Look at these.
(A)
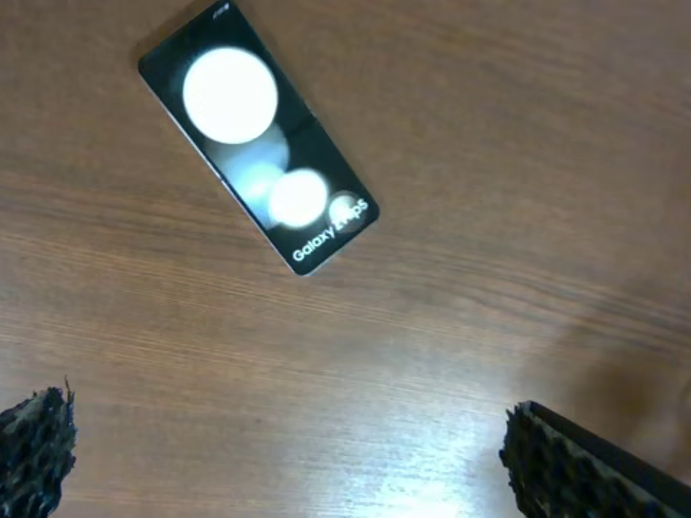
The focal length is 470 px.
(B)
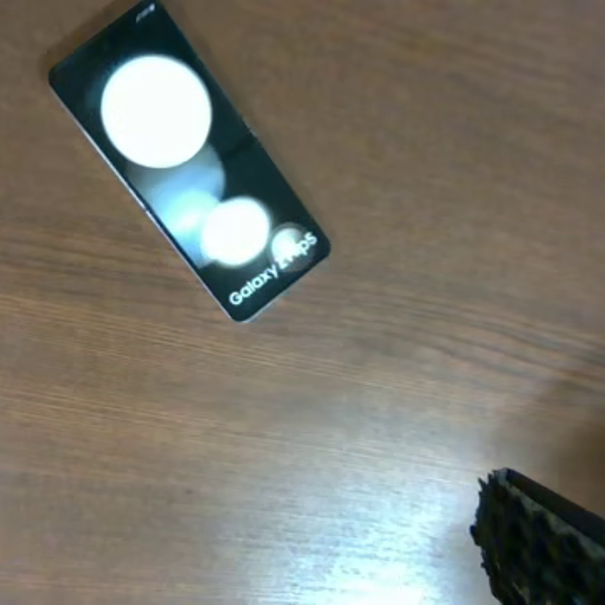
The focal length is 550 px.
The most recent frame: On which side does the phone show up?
Left
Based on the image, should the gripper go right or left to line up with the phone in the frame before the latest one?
Left
